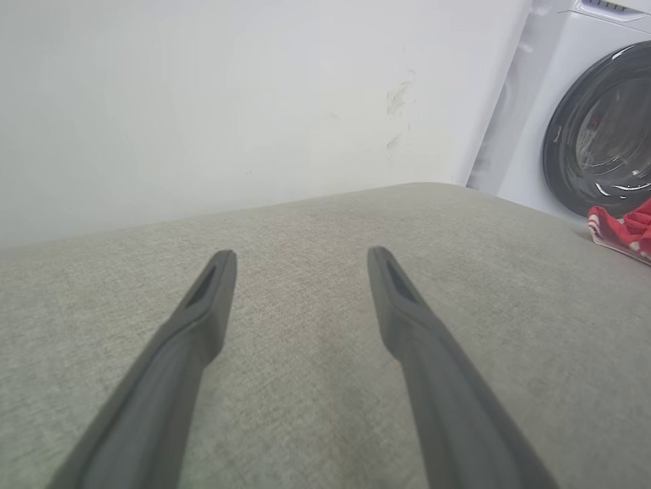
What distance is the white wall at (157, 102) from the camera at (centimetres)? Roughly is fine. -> Somewhere near 37 centimetres.
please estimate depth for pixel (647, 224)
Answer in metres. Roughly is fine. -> Maybe 0.37 metres.
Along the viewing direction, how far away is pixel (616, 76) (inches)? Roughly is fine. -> 33 inches or so.
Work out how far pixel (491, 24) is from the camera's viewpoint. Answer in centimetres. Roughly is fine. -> 78 centimetres, roughly.
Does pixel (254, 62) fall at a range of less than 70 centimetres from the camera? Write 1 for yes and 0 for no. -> 1
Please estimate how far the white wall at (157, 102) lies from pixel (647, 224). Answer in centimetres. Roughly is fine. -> Close to 58 centimetres.
